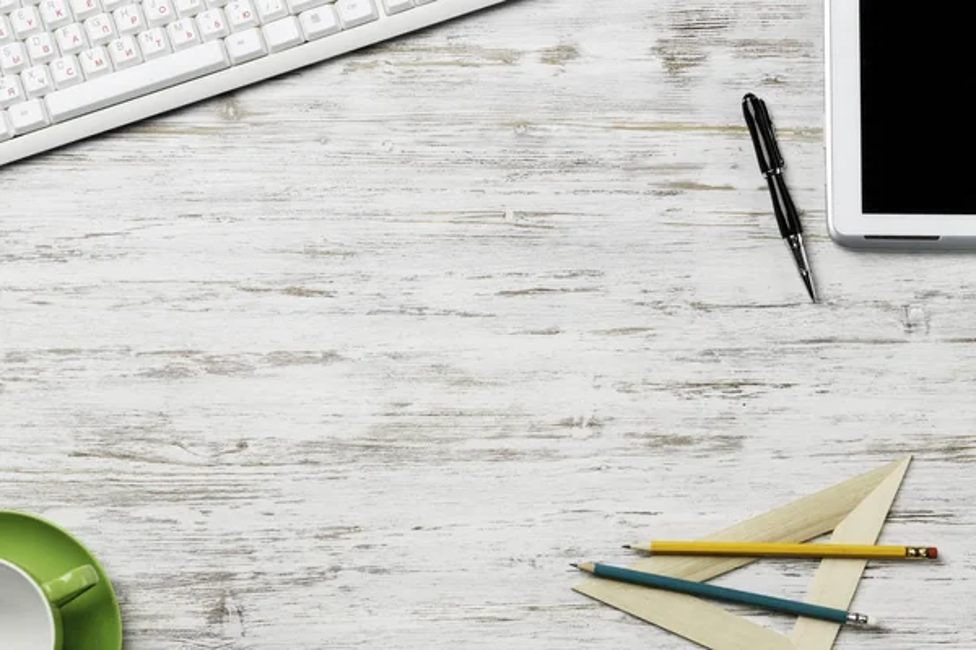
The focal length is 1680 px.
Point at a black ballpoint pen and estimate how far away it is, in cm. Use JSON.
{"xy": [778, 184], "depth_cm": 104.2}
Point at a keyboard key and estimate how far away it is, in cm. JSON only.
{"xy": [139, 80], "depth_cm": 103.1}
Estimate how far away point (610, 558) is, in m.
1.031
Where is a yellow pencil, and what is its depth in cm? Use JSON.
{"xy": [781, 551], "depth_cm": 101.8}
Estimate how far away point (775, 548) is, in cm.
101.8
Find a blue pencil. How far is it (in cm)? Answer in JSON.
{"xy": [723, 595], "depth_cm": 101.7}
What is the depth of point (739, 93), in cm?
105.6
